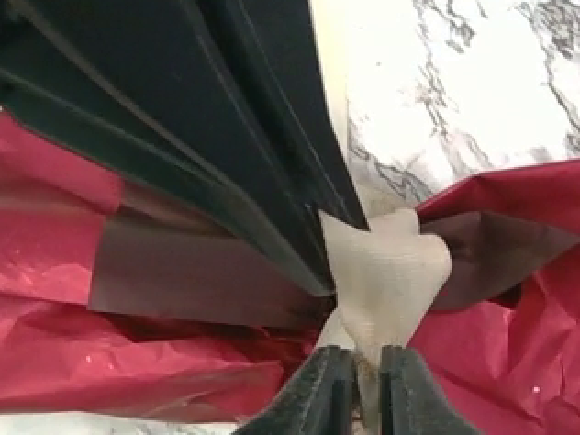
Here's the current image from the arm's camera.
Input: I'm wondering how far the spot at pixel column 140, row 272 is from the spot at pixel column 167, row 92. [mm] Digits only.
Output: 122
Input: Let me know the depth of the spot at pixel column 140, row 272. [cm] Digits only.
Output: 22.6
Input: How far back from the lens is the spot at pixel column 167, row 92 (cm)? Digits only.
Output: 11.2
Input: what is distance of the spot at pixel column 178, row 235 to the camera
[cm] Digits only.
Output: 23.9
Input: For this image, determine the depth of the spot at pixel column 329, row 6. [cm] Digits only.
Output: 30.3
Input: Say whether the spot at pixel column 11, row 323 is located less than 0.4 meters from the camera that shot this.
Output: yes
